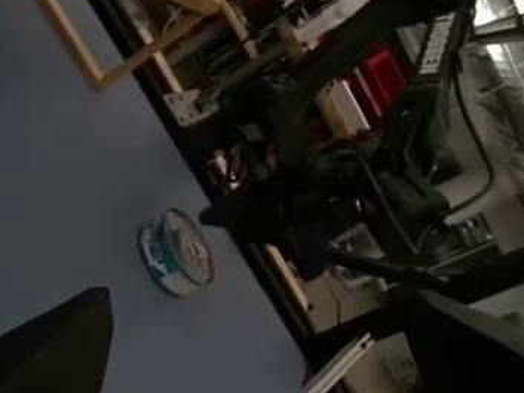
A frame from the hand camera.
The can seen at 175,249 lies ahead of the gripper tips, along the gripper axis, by 0.336 m.
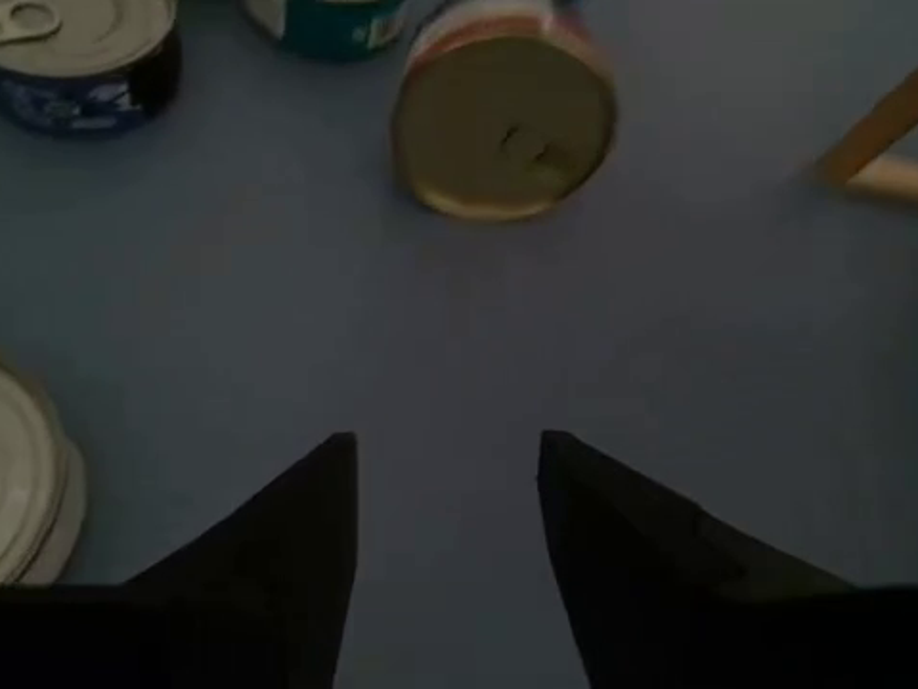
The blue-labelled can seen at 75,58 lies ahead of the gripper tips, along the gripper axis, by 0.163 m.
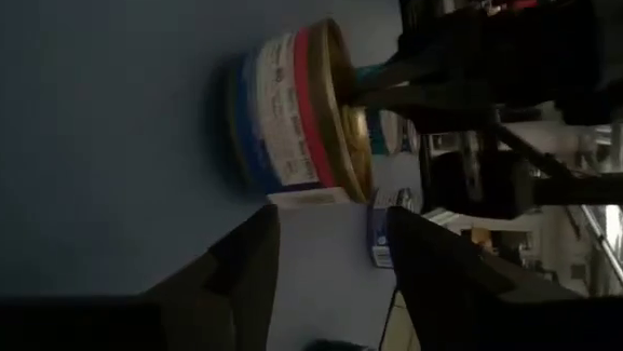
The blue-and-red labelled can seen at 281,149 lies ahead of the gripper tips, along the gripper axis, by 0.045 m.
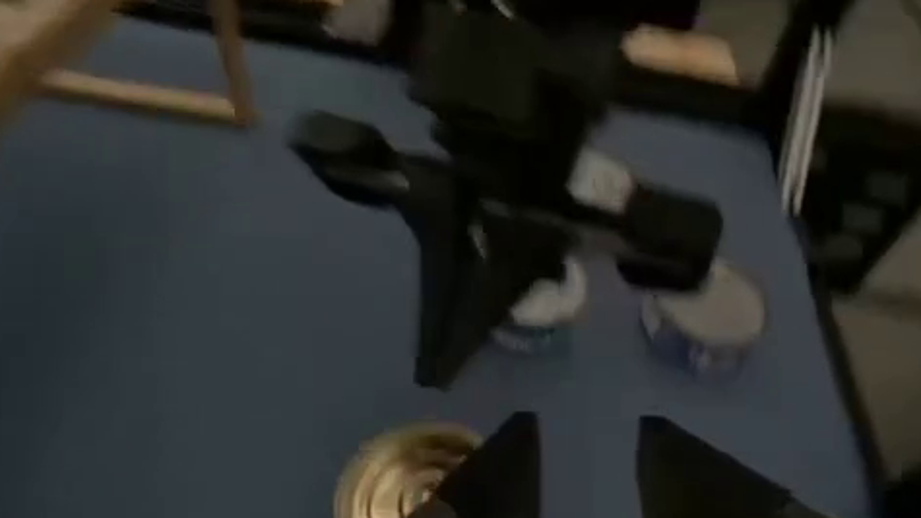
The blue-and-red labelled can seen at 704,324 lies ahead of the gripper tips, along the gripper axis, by 0.302 m.
